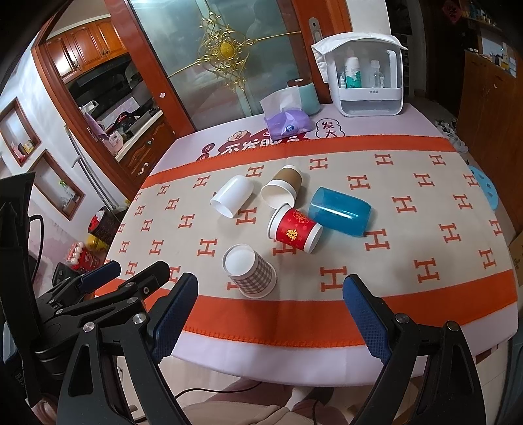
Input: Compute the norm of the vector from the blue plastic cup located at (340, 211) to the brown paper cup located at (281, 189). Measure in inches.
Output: around 4.9 inches
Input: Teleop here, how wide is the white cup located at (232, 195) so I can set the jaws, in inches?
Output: around 2.5 inches
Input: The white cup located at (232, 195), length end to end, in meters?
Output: around 0.105 meters
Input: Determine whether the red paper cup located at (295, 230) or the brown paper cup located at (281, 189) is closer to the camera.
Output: the red paper cup
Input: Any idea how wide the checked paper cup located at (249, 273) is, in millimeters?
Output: around 59 millimeters
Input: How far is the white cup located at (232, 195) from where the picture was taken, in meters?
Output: around 0.442 meters
